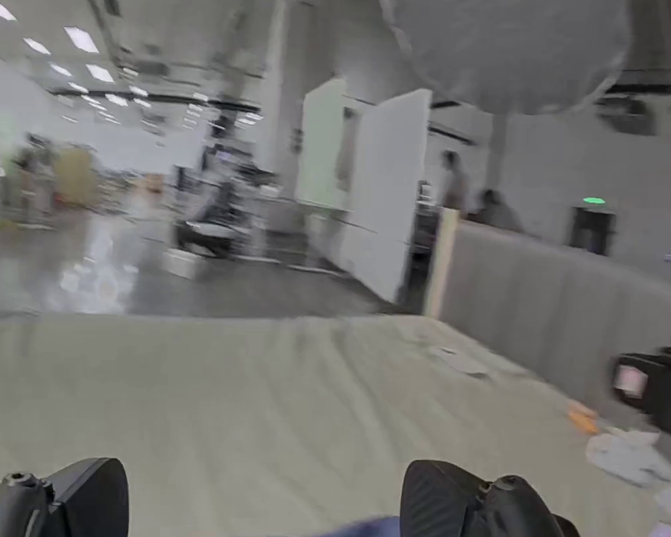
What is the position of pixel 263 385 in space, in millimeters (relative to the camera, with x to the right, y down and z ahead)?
(-130, 218, 673)

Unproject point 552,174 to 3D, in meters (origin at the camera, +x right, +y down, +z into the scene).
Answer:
(4.801, -2.076, 7.409)

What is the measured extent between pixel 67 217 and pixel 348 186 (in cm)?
456.3

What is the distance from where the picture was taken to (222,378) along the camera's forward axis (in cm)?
66.3

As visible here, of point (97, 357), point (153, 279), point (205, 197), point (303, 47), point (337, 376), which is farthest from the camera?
point (303, 47)

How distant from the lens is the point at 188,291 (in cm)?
273.0

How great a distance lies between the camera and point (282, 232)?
5.642 m

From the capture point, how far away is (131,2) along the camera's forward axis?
5.501 metres

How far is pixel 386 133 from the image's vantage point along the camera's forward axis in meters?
3.306

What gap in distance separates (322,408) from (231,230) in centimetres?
362.2

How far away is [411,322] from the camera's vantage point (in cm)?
122.2

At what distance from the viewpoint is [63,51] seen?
5.357 m

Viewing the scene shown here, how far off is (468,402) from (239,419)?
47.8cm

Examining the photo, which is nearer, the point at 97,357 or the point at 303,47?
the point at 97,357

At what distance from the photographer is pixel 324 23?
570.1 cm

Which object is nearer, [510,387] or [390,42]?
[510,387]

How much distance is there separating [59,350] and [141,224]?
5400 millimetres

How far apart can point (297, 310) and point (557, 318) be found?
6.710 ft

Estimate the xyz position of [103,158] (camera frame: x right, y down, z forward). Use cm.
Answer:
(-431.5, -220.8, 610.6)

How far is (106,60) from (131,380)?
8.120 m

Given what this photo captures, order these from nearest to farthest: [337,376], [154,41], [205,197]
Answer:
[337,376] < [205,197] < [154,41]

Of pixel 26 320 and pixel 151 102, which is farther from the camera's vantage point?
pixel 151 102

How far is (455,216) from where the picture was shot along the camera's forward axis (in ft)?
4.099
